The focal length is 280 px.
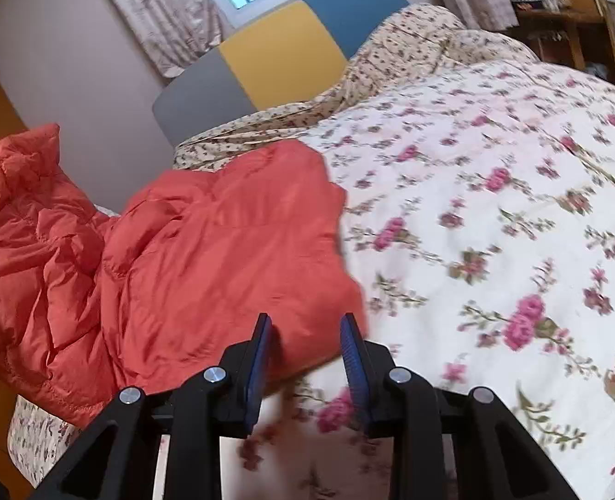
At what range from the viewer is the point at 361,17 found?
775mm

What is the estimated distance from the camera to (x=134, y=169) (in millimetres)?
1385

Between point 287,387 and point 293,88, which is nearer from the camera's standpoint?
point 287,387

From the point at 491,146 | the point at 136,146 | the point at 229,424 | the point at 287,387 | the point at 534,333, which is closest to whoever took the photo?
the point at 229,424

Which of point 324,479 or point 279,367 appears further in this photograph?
point 279,367

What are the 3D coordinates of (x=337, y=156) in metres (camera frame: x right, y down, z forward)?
(0.038, -0.116, 0.339)

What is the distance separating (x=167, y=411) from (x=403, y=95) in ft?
1.553

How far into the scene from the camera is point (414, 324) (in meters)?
0.142

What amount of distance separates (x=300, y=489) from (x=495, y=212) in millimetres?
202

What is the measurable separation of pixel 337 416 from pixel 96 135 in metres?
1.811

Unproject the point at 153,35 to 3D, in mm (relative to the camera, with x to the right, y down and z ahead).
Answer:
(-663, -945, 835)

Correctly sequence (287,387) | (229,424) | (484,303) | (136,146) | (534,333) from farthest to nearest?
(136,146)
(287,387)
(484,303)
(534,333)
(229,424)

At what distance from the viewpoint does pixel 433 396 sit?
65 millimetres

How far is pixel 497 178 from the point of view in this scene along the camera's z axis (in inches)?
7.11

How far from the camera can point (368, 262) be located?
194 millimetres

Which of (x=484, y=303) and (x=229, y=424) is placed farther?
(x=484, y=303)

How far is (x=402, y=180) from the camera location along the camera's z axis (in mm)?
241

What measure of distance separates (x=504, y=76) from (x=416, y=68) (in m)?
0.630

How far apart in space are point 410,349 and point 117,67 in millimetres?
1671

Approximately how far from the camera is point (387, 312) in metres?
0.157

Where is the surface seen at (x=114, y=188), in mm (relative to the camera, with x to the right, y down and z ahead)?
(-1201, -388, 1448)

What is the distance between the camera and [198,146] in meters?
0.986

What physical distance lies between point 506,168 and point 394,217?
10.7 centimetres
